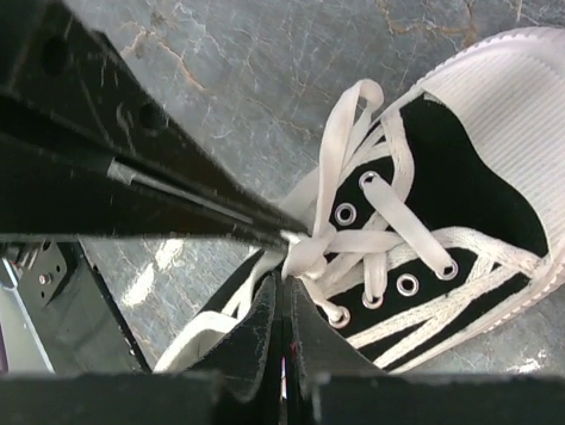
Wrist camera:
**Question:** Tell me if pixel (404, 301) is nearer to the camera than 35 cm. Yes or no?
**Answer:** yes

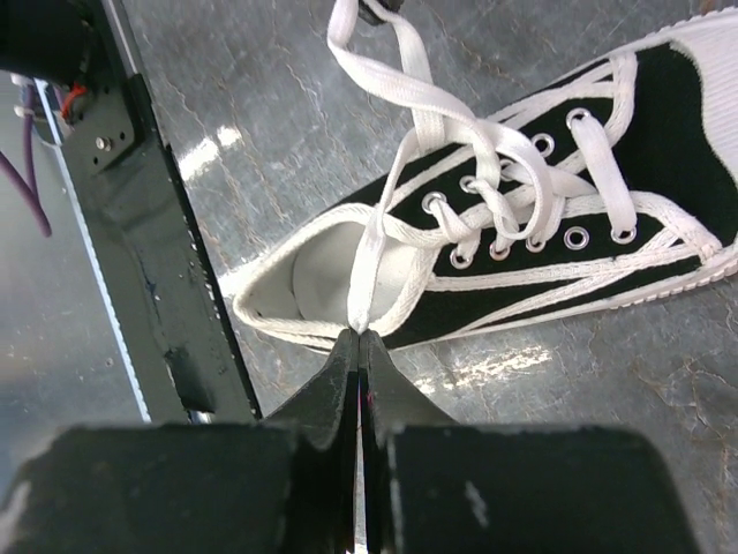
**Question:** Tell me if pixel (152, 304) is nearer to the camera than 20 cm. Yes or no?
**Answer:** no

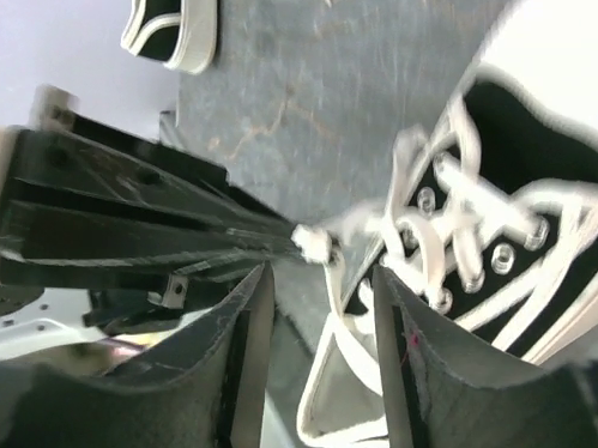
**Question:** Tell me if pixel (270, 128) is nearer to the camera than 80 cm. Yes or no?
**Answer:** yes

